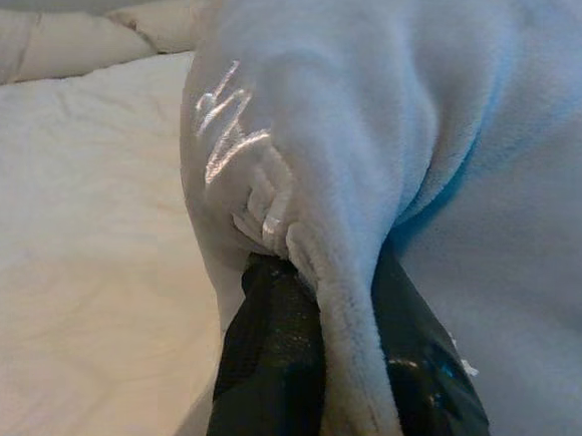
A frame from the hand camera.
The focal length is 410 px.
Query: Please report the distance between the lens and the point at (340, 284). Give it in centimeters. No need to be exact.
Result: 6cm
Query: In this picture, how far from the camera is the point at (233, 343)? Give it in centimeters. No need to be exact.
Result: 6cm
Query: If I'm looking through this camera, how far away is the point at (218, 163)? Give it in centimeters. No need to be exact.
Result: 9cm
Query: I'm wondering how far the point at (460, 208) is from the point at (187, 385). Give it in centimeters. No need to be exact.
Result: 27cm
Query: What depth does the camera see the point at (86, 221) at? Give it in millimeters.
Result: 472mm
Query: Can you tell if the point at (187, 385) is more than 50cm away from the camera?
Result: No
